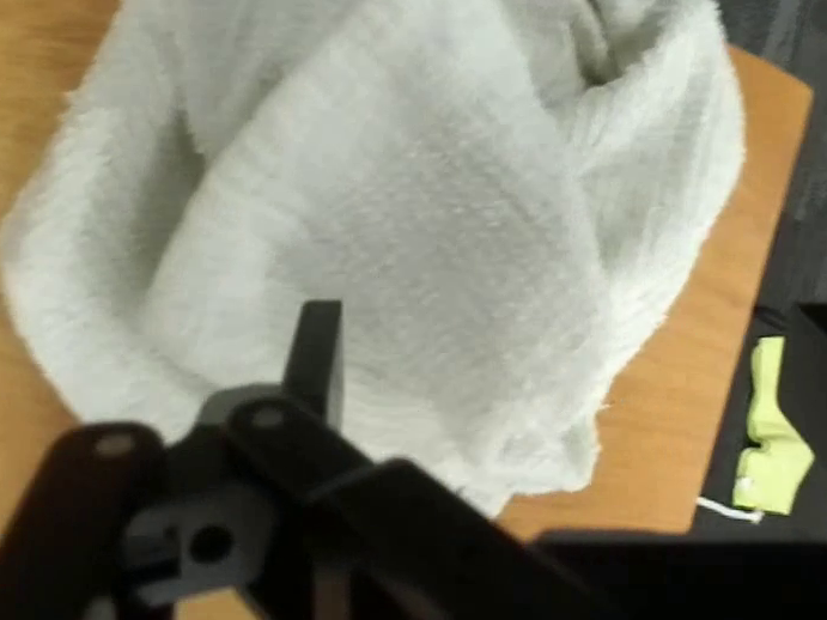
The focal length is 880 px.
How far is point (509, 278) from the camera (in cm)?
21.3
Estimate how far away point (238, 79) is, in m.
0.208
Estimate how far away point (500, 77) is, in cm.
20.7
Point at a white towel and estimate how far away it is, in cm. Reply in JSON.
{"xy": [406, 128], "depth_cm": 20.7}
